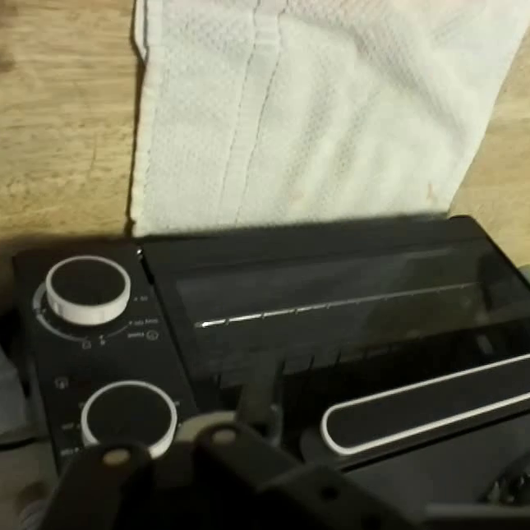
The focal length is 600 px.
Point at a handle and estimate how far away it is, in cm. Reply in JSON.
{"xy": [464, 398], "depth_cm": 36.3}
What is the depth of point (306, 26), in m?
0.357
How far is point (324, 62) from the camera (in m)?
0.378
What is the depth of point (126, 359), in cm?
32.3
